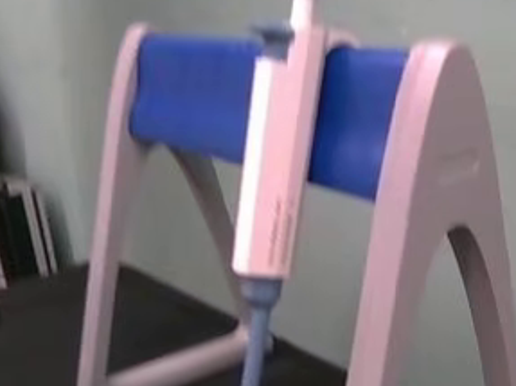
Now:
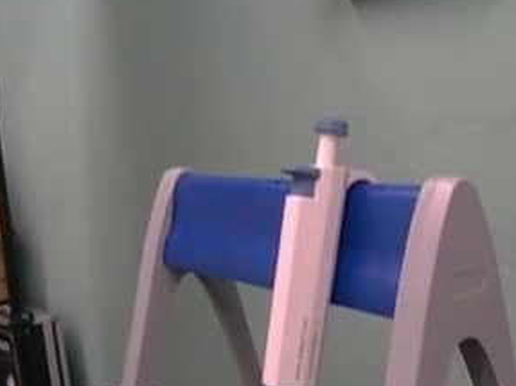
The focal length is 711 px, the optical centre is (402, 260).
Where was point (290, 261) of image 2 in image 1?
[260, 134]
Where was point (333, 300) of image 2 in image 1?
[310, 179]
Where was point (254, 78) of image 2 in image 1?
out of view
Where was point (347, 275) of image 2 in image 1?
[326, 151]
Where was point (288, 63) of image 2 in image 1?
out of view
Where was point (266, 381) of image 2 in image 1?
[237, 267]
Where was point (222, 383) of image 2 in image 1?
[206, 257]
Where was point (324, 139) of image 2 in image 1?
out of view
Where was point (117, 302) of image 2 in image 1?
[97, 172]
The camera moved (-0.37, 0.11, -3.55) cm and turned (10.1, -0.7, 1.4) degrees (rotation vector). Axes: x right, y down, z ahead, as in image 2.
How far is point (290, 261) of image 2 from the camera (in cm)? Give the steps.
Same point in image 1: (260, 134)
Lens distortion: small
Corrected for the turn = (260, 134) rotated by (-10.1, 0.7, -1.4) degrees = (270, 264)
Parallax in x = 270 - 290 = -20 px
Pixels from centre = 270 - 402 = -132 px
Depth = (focal length * move right - pixels from centre * move ahead) / parallax = (711 * (-0.37) - (-132) * (-3.55)) / (-20) = (-263.07 - 468.6) / (-20) = -731.67 / (-20) = 36.6 cm
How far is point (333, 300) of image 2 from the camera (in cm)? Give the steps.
Same point in image 1: (310, 179)
Lens distortion: small
Corrected for the turn = (310, 179) rotated by (-10.1, 0.7, -1.4) degrees = (319, 307)
Parallax in x = 319 - 333 = -14 px
Pixels from centre = 319 - 402 = -83 px
Depth = (focal length * move right - pixels from centre * move ahead) / parallax = (711 * (-0.37) - (-83) * (-3.55)) / (-14) = (-263.07 - 294.65) / (-14) = -557.72 / (-14) = 39.8 cm
